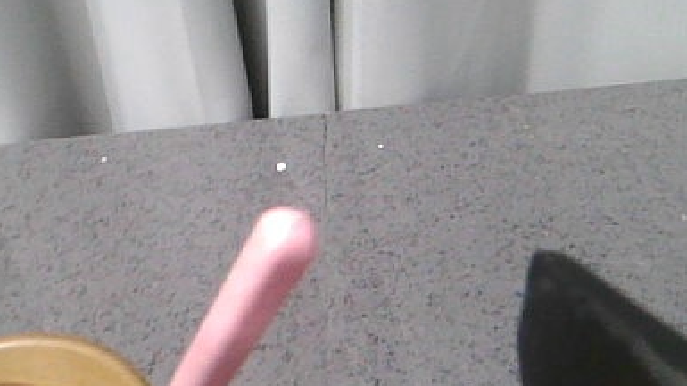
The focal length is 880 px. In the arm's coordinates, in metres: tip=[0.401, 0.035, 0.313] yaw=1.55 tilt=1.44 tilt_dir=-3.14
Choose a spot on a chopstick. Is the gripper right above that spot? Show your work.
Chopstick: at (215, 365)
Spot straight below the gripper: (264, 328)
Gap right in the image ~ -0.011 m
Gap up in the image ~ 0.012 m (measured parallel to the ground, though from here the point appears below the landing spot)
Image right, in the arm's axes = (cos(yaw), sin(yaw)) = (cos(1.55), sin(1.55)) = (0.021, 1.000)
Image up, in the arm's axes = (-sin(yaw), cos(yaw)) = (-1.000, 0.021)
Move = gap right * image right + gap up * image up = -0.011 * (0.021, 1.000) + 0.012 * (-1.000, 0.021) = (-0.012, -0.011) m
Target = tip + move = (0.401, 0.035) + (-0.012, -0.011) = (0.389, 0.024) m
Length of the move = sqrt((-0.012)**2 + (-0.011)**2) = 0.016 m
Lined up (within 0.02 m)? 0.016 < 0.02, so yes
